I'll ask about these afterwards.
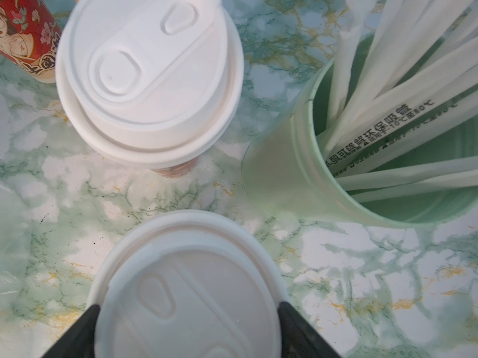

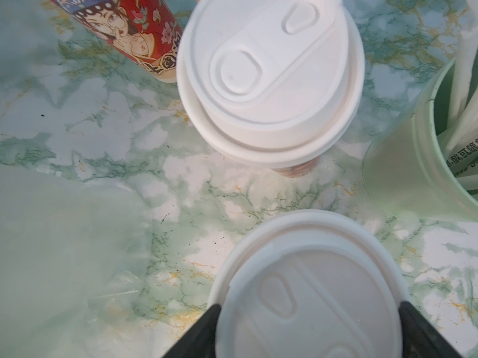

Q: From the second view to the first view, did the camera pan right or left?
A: right
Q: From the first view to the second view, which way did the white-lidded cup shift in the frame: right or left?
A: right
